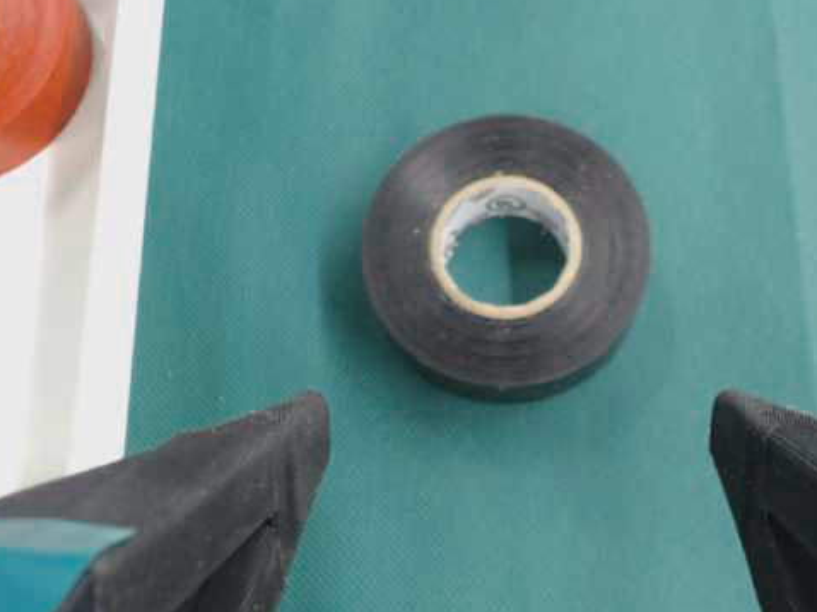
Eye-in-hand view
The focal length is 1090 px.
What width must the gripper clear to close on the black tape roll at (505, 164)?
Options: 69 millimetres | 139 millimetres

69 millimetres

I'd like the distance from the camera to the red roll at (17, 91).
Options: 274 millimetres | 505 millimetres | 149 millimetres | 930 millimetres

274 millimetres

